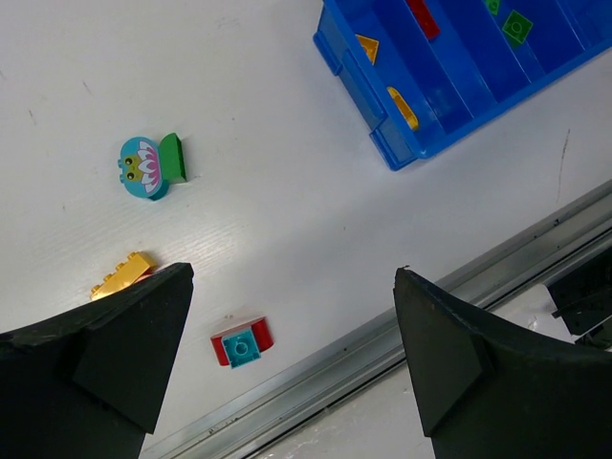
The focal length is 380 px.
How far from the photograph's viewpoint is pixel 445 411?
0.09 m

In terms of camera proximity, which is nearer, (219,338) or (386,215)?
(219,338)

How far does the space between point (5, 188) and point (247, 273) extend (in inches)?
10.63

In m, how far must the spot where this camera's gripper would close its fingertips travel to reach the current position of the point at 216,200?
0.29

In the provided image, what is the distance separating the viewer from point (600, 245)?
1.593 ft

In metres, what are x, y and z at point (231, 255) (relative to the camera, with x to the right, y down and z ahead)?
(-0.083, 0.026, 0.422)

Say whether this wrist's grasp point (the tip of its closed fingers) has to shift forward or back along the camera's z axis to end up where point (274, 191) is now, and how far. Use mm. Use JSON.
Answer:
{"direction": "forward", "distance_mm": 282}

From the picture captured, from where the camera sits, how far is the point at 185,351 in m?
0.41

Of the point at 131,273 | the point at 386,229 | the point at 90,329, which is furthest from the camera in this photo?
the point at 386,229

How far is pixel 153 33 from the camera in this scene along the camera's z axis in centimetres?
42.1

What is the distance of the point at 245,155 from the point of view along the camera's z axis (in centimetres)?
42.9

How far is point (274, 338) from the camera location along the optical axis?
0.42 m

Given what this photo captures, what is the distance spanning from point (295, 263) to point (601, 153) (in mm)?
434

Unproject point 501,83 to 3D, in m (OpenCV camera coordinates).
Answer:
(0.238, -0.182, 0.454)

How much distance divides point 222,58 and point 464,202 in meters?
0.34

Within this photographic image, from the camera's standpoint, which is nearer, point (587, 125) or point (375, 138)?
point (375, 138)

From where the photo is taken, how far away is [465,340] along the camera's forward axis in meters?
0.08

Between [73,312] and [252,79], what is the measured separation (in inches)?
15.47

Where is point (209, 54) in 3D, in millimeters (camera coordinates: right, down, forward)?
(-110, -206, 429)

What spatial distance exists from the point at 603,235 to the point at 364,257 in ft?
1.12

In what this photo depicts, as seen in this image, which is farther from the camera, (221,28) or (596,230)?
(596,230)

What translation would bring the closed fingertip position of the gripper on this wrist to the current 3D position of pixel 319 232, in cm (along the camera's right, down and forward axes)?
(2.2, -1.7, 28.7)

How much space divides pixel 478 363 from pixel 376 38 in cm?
45.5

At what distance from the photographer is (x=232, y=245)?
0.42m

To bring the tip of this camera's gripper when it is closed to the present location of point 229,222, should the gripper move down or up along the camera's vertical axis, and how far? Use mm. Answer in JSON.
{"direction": "up", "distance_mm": 29}

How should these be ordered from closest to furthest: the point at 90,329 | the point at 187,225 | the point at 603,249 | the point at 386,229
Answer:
the point at 90,329
the point at 187,225
the point at 386,229
the point at 603,249

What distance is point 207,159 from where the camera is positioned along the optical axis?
0.42 meters
